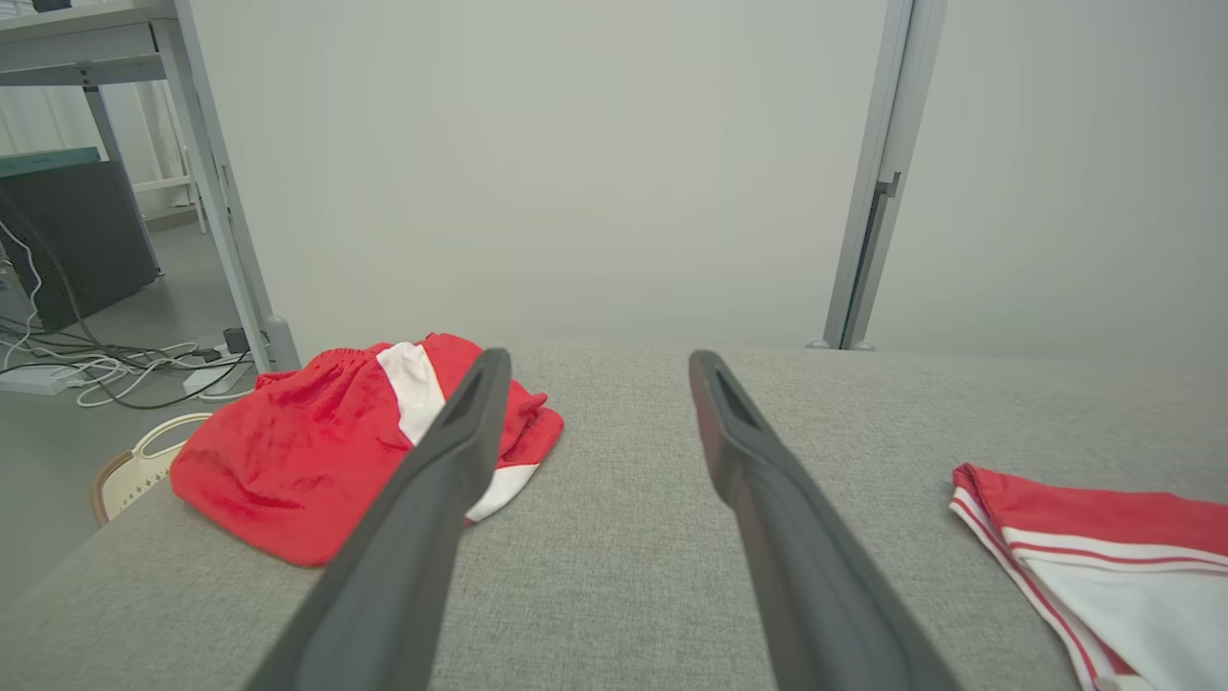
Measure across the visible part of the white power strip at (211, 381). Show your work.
Actual size ≈ 13.4 cm
Endpoints: (183, 385), (241, 377)
Size in pixels = √((241 − 183)² + (385 − 377)²) = 59 px
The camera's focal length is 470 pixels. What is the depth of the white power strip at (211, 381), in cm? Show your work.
Depth = focal length × actual size / size in pixels = 470 × 13.4 / 59 = 106.7 cm
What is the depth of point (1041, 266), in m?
0.663
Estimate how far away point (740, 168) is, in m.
0.658
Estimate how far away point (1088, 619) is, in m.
0.193
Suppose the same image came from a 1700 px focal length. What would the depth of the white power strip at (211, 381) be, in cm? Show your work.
Depth = focal length × actual size / size in pixels = 1700 × 13.4 / 59 = 386.1 cm
